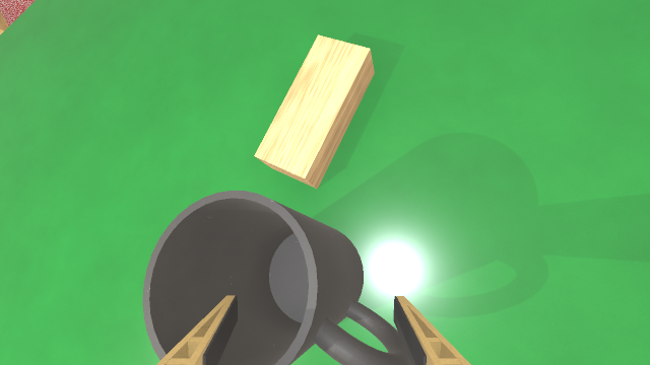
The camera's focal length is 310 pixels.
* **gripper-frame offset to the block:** 0 mm right; 86 mm up; 97 mm forward
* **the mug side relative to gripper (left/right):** left
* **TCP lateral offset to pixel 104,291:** 171 mm left
